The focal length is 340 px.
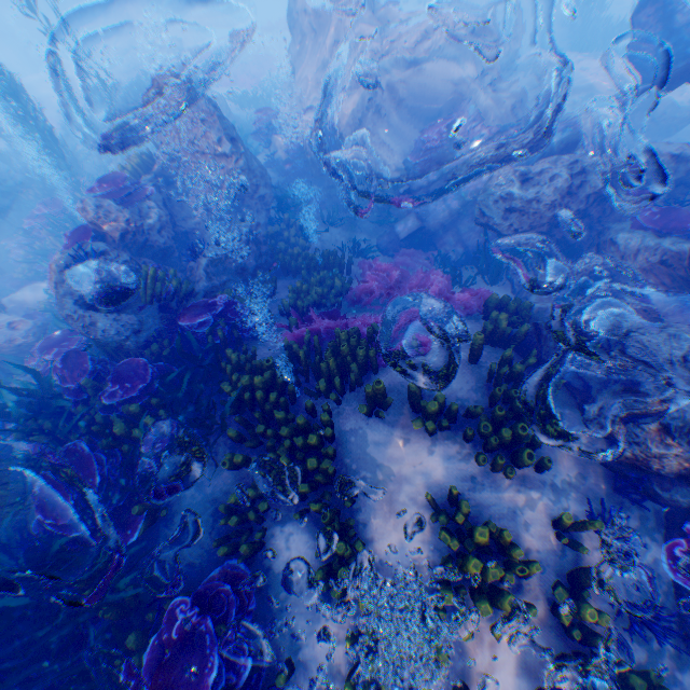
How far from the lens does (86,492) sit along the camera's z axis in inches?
181

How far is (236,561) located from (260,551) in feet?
1.10

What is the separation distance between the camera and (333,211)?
13.0m

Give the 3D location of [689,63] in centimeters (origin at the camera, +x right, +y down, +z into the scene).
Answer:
(829, -679, 830)

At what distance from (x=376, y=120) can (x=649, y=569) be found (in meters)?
13.6

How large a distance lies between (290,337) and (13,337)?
8472 mm

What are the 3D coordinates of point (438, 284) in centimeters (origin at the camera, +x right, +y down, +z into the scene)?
(216, -141, 797)

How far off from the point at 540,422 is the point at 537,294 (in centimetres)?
379

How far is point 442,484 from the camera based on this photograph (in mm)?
4797

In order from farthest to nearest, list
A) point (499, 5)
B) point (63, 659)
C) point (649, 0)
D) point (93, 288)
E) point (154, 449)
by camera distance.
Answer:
point (499, 5)
point (649, 0)
point (93, 288)
point (154, 449)
point (63, 659)

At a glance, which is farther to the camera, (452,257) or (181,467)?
(452,257)

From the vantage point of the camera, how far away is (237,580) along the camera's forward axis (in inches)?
178

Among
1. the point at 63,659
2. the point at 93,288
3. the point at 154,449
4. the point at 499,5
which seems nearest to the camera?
the point at 63,659

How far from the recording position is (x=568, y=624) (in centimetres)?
379

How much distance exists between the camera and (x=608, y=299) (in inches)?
208

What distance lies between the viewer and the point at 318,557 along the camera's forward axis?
468 centimetres

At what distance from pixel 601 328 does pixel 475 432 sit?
91.9 inches

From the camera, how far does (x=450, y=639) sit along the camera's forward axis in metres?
3.98

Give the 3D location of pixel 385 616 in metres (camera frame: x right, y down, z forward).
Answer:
(0.49, 3.30, 4.20)

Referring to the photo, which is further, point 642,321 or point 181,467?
point 181,467

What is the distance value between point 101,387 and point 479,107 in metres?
13.4

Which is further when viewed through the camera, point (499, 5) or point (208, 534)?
point (499, 5)

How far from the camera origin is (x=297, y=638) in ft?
14.1
